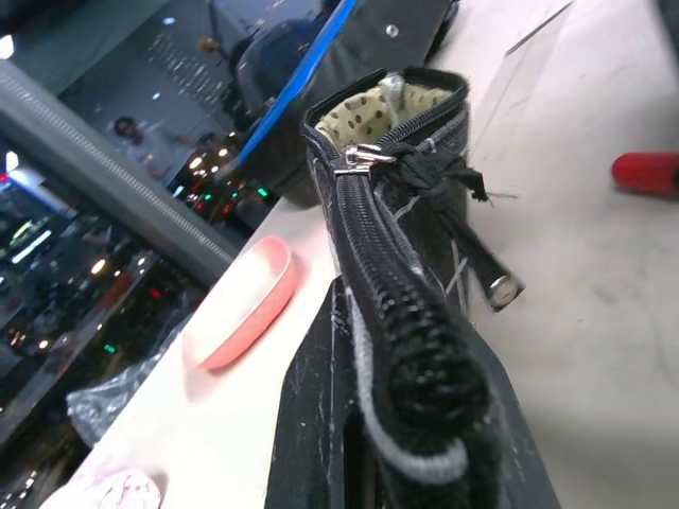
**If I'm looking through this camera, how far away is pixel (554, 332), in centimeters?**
17.3 centimeters

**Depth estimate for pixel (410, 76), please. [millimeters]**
196 millimeters

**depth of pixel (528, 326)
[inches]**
7.2 inches

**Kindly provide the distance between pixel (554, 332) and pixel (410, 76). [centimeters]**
13.1 centimeters

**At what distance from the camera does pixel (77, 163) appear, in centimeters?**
74.2 centimeters

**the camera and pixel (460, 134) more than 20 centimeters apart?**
No

